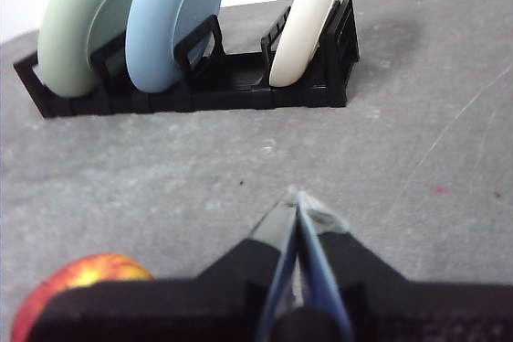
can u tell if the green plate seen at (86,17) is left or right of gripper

Looks like left.

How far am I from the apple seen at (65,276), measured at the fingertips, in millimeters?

That's about 156 millimeters.

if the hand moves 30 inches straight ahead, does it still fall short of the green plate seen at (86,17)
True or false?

false

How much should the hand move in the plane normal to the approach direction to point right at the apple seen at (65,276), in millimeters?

The gripper should go 121 millimeters left and 81 millimeters down.

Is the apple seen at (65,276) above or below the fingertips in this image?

In the image, the apple seen at (65,276) is below the fingertips.

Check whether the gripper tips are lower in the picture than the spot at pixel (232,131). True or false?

True.

